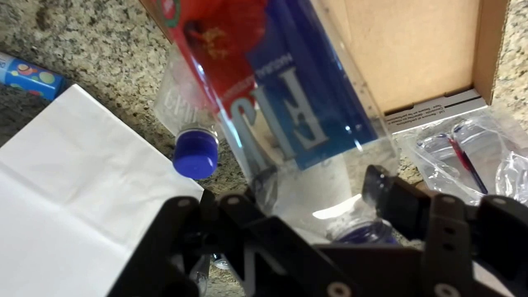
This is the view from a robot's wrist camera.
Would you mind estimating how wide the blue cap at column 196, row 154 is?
1.2 inches

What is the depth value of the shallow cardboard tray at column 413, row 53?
14.9 inches

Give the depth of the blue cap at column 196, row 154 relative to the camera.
8.2 inches

